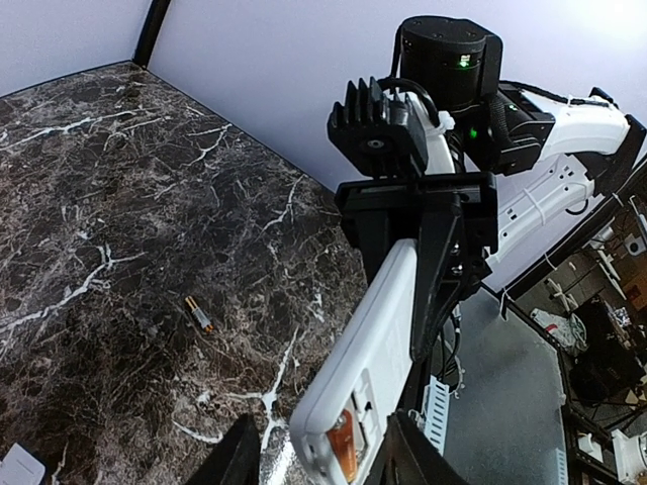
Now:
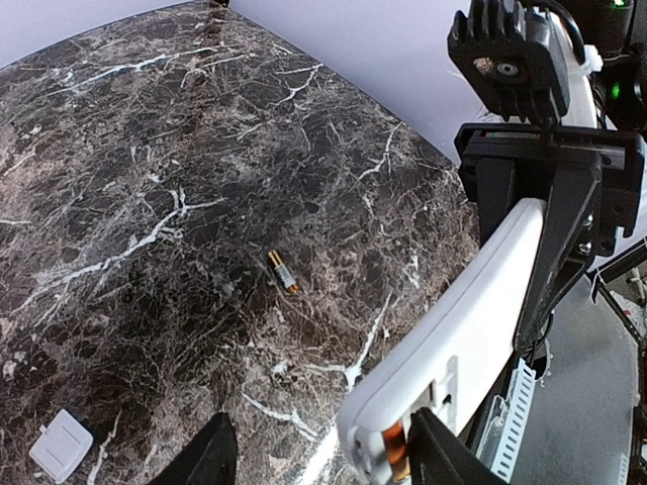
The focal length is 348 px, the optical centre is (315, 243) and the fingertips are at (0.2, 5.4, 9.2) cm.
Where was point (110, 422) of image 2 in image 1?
[59, 453]
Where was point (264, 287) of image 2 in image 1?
[184, 329]
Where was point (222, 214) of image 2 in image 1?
[144, 266]
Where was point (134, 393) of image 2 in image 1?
[78, 425]
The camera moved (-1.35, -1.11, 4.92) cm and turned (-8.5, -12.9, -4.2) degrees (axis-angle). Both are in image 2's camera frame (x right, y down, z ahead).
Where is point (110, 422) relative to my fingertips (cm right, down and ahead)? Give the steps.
Same point in image 1: (59, 453)
Lens distortion: too large to triangulate
Depth ≈ 20.0 cm
Right of the camera ≈ -14.9 cm
Down from the camera ≈ 13.1 cm
From the fingertips = (right, down, depth) - fingertips = (-14.9, 13.1, 20.0) - (0.2, 5.4, 9.2) = (-15.1, 7.7, 10.8) cm
Between the fingers? no
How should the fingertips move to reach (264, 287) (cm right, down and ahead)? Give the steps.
Same point in image 1: (184, 329)
Lens distortion: too large to triangulate
Depth ≈ 30.7 cm
Right of the camera = (x - centre x) * depth / focal length = (264 - 315) * 30.7 / 348 = -4.5 cm
Down from the camera = (y - centre y) * depth / focal length = (287 - 243) * 30.7 / 348 = 3.9 cm
From the fingertips = (right, down, depth) - fingertips = (-4.5, 3.9, 30.7) - (0.2, 5.4, 9.2) = (-4.7, -1.5, 21.5) cm
Between the fingers? no
